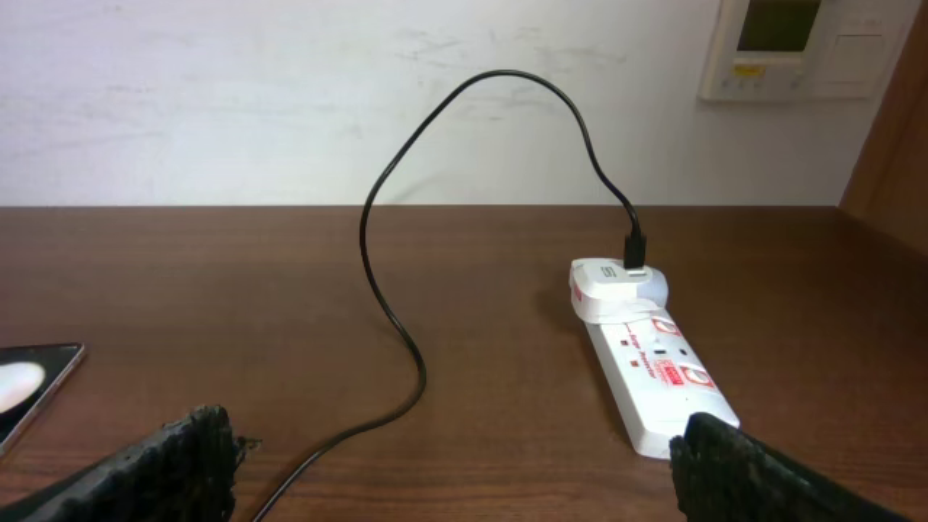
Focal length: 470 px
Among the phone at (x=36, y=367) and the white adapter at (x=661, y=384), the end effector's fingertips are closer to the white adapter.
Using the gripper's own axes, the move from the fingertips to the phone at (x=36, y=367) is 0.306 m left, 0.139 m down and 0.199 m forward.
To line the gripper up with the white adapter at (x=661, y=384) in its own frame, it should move 0.128 m right and 0.126 m down.
